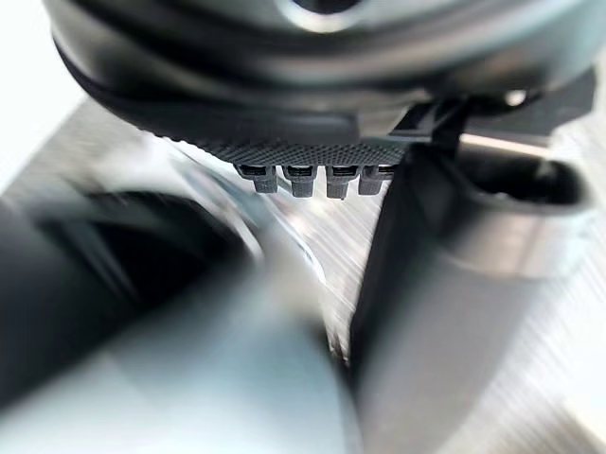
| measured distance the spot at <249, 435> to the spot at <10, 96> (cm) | 62 |
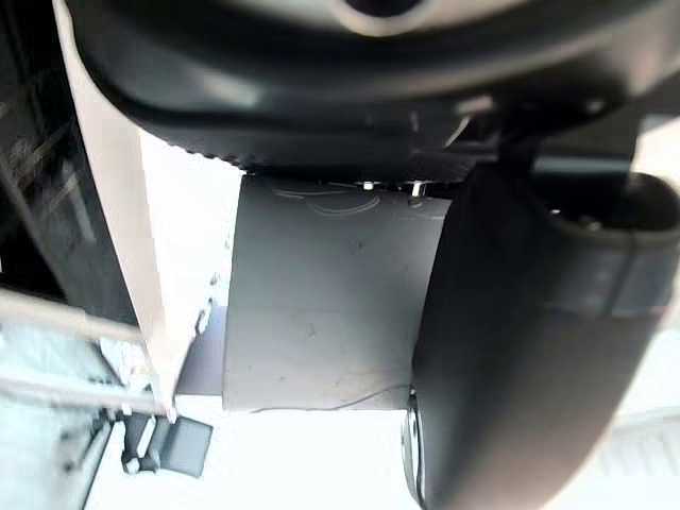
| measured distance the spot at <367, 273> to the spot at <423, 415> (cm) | 3 |
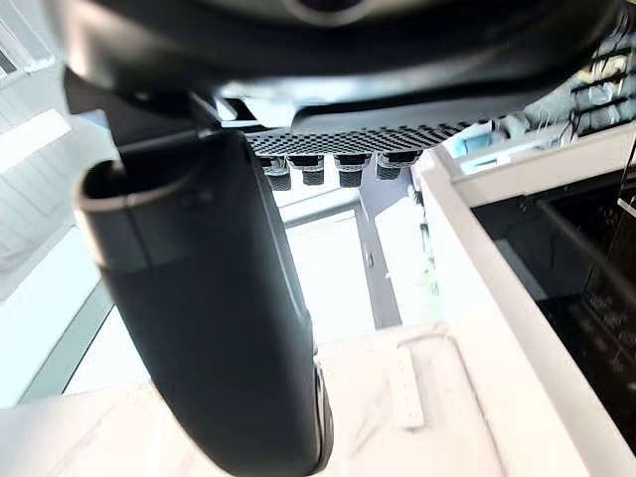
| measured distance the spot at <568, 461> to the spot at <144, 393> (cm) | 137 |
